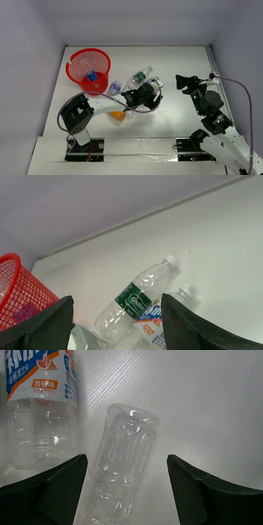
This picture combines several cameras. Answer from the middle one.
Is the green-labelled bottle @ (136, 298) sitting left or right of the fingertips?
right
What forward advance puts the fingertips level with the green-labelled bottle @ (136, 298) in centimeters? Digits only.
18.3
